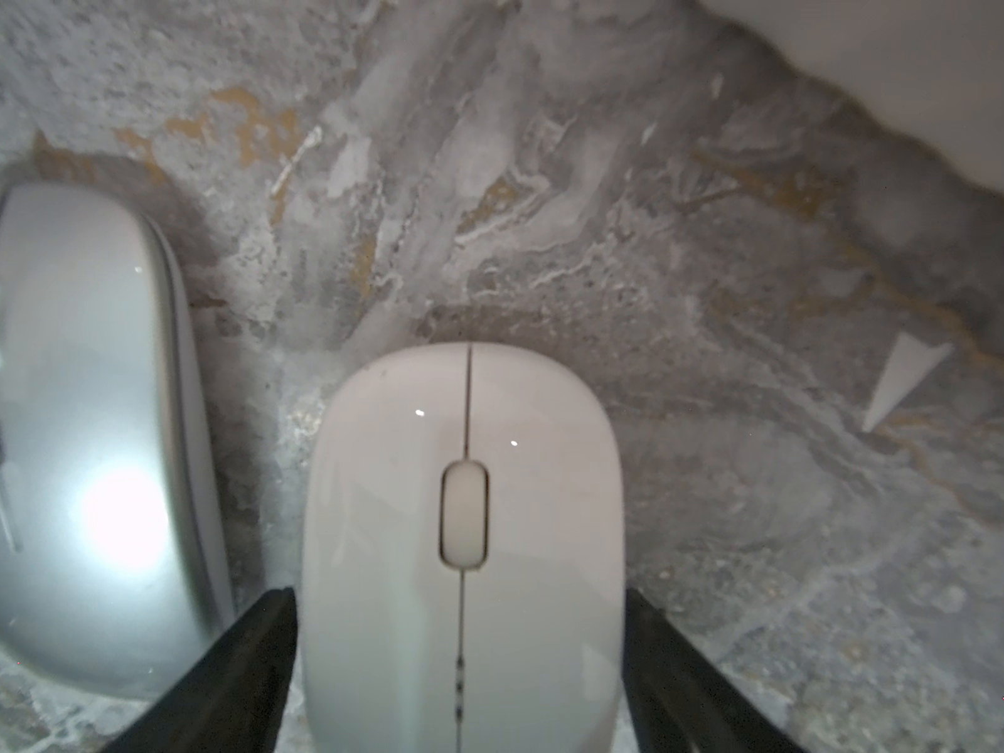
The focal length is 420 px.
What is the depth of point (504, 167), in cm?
7.8
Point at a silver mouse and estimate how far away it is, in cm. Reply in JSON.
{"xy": [52, 424], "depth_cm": 7.6}
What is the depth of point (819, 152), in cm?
7.3
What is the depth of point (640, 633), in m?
0.083
